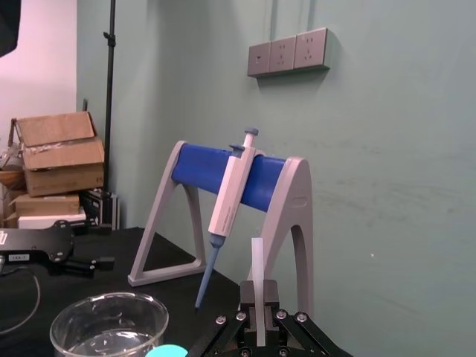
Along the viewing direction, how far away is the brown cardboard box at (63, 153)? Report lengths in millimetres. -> 1604 mm
